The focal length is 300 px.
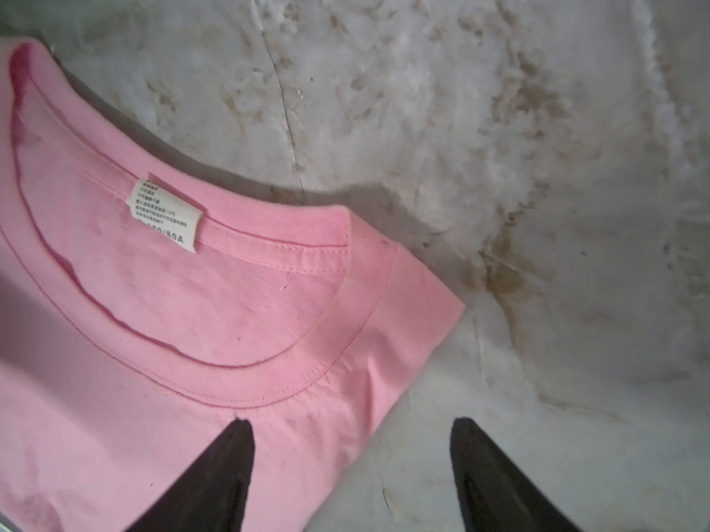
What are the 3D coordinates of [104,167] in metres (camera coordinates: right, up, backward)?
(-0.111, 0.041, -0.131)

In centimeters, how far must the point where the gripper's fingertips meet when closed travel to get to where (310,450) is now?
6.0

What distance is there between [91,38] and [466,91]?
15.9 cm

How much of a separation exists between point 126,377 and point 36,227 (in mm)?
80

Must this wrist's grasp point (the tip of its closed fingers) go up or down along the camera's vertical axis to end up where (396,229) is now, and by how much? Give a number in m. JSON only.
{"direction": "up", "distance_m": 0.064}

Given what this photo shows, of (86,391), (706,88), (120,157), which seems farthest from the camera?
(86,391)

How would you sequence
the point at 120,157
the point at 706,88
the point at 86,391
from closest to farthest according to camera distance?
the point at 706,88 → the point at 120,157 → the point at 86,391

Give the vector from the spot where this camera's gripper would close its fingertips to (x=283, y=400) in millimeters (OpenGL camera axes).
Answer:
(-33, -8, -42)

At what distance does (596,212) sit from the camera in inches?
4.16

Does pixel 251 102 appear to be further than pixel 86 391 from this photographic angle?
No

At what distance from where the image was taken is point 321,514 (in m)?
0.163

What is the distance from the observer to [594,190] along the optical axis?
104mm

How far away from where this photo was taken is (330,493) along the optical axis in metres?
0.146

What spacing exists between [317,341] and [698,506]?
0.549 ft

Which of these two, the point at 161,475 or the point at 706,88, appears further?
the point at 161,475

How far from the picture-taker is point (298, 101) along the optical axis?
0.383ft

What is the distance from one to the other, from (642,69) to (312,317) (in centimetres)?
14.0

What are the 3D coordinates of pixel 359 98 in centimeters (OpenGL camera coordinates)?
(0.2, 5.9, -11.2)

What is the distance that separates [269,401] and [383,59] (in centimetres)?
14.2

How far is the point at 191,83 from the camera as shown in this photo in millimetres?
123

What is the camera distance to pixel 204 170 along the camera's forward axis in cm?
13.0

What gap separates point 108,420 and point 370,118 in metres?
0.194

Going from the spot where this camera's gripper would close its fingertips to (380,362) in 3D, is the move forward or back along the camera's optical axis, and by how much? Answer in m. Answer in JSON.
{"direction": "forward", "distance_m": 0.030}

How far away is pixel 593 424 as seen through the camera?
12.3cm

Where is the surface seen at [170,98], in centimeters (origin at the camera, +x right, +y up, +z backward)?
(-7.9, 6.7, -12.6)

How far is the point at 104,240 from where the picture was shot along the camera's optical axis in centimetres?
13.8

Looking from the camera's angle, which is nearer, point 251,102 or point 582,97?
point 582,97
